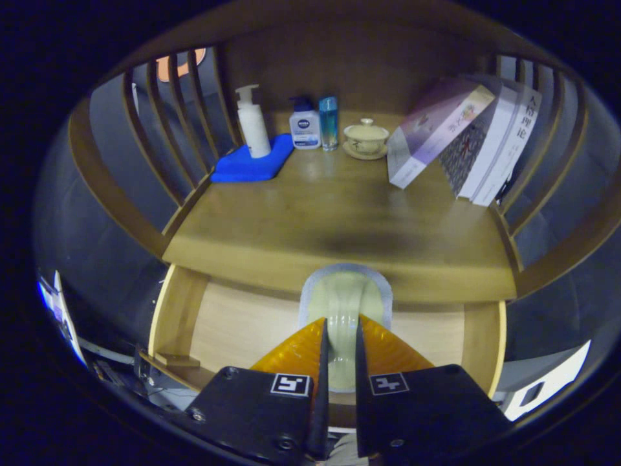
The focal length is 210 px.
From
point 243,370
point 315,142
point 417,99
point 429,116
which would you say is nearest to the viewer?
point 243,370

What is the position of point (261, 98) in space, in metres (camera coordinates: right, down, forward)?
(-0.118, -0.324, 0.342)

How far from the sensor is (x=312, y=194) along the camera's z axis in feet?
1.064

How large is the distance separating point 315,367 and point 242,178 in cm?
36.7

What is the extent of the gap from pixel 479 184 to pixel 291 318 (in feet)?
1.330

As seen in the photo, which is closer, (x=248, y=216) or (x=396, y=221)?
(x=396, y=221)

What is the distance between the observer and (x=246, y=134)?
35.8 cm

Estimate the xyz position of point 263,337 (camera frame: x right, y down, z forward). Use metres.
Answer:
(-0.088, 0.203, 0.309)

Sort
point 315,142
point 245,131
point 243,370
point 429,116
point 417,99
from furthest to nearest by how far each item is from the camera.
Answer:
point 315,142 → point 245,131 → point 417,99 → point 429,116 → point 243,370

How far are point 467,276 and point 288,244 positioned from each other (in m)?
0.238

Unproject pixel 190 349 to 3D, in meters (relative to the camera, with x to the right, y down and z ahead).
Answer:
(-0.254, 0.259, 0.294)

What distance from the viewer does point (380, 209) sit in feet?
0.944

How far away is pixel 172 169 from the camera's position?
0.929ft

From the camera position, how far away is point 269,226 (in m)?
0.293

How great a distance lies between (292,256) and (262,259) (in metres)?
0.040

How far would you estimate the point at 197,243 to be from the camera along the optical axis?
0.290 metres

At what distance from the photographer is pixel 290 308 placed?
336 mm

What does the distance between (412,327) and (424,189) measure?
0.887 feet

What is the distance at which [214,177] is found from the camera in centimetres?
37.4

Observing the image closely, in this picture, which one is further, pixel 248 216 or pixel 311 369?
pixel 248 216

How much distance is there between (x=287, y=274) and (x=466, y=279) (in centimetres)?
22.3

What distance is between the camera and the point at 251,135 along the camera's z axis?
359 mm

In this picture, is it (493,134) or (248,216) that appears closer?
(493,134)
